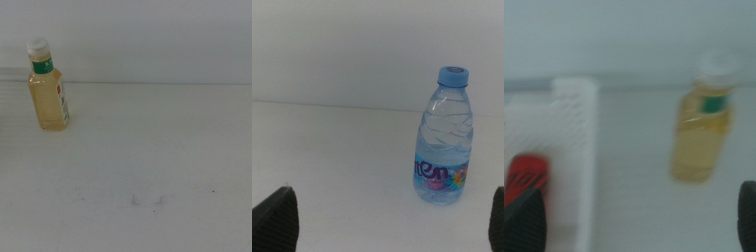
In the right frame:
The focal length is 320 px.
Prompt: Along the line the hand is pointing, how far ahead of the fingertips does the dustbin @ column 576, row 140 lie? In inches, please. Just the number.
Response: 12.8

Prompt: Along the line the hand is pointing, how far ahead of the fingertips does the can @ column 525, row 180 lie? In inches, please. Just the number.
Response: 10.8

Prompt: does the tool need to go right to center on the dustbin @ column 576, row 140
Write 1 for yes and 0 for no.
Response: 0

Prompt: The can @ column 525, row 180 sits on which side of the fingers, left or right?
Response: left

